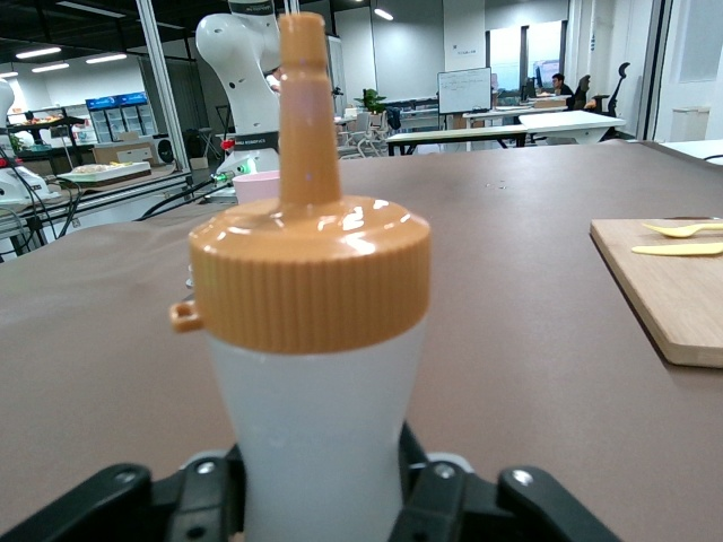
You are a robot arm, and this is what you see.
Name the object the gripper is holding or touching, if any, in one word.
Bottle
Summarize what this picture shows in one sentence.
A black gripper holds a translucent squeeze bottle with an orange nozzle cap over a brown table, with a wooden board holding yellow utensils to the right and white robot arms and office desks in the background.
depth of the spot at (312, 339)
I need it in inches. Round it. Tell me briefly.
It's roughly 3 in from the lens.
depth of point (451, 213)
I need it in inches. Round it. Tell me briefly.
Point (451, 213) sits about 29 in away.
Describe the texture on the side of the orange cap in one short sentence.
The side of the orange cap has fine vertical ridges.
